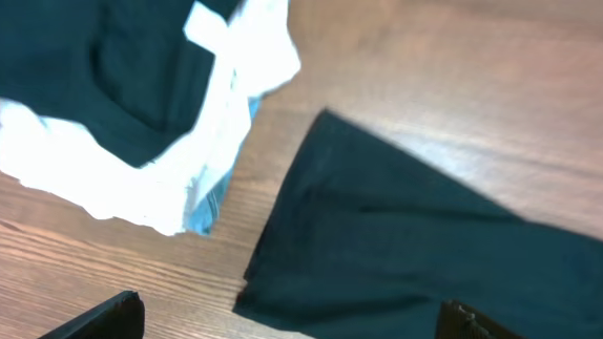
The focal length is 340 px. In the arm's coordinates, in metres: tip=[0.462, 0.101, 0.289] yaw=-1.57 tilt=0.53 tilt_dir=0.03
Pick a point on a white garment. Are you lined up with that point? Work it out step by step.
White garment: at (49, 152)
Where the gripper would land: (296, 237)
Offset right in the picture ≈ -0.236 m
Offset up in the picture ≈ 0.083 m
Picture right, in the arm's axes = (cos(yaw), sin(yaw)) = (cos(-1.57), sin(-1.57)) = (0.001, -1.000)
Picture up, in the arm's axes = (-sin(yaw), cos(yaw)) = (1.000, 0.001)
Move = offset right · picture right + offset up · picture up = -0.236 · (0.001, -1.000) + 0.083 · (1.000, 0.001) = (0.083, 0.236) m
Goal = tip + move = (0.462, 0.101) + (0.083, 0.236) = (0.545, 0.337) m
Length of the move = √(0.083² + 0.236²) = 0.250 m
Lined up (within 0.02 m)? 0.250 ≥ 0.02, so no
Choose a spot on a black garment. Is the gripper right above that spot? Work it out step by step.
Black garment: at (386, 242)
Where the gripper would land: (296, 237)
Offset right in the picture ≈ 0.102 m
Offset up in the picture ≈ -0.005 m
Picture right, in the arm's axes = (cos(yaw), sin(yaw)) = (cos(-1.57), sin(-1.57)) = (0.001, -1.000)
Picture up, in the arm's axes = (-sin(yaw), cos(yaw)) = (1.000, 0.001)
Move = offset right · picture right + offset up · picture up = 0.102 · (0.001, -1.000) + (-0.005) · (1.000, 0.001) = (-0.005, -0.102) m
Goal = tip + move = (0.462, 0.101) + (-0.005, -0.102) = (0.457, -0.001) m
Length of the move = √((-0.005)² + (-0.102)²) = 0.102 m
Lined up (within 0.02 m)? 0.102 ≥ 0.02, so no
